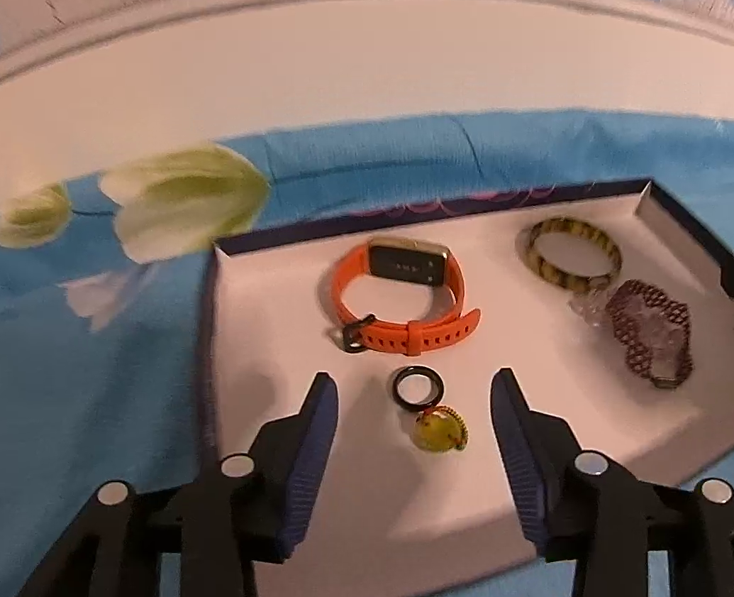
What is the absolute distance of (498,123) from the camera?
0.298m

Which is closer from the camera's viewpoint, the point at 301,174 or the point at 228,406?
the point at 228,406

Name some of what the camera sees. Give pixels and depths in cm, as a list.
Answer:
- white tray [373,512]: 15.2 cm

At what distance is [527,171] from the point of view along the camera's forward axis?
1.015ft

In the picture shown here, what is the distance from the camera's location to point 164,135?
0.887ft

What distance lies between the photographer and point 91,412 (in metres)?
0.180

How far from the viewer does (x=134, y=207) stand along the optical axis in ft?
0.901

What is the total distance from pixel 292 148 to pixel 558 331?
0.674ft

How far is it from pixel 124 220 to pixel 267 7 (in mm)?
176

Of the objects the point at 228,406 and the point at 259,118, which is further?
the point at 259,118

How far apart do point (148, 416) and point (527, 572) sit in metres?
0.173

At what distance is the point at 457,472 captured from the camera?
16.1 cm

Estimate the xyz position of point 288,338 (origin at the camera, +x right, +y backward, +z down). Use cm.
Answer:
(-3.9, -21.2, 2.0)

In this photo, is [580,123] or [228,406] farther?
[580,123]

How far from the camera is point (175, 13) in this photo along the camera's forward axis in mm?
215

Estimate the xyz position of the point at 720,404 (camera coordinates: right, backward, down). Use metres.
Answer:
(0.177, -0.163, 0.058)

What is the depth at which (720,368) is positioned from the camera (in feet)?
0.584

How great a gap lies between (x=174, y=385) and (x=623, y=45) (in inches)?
15.93
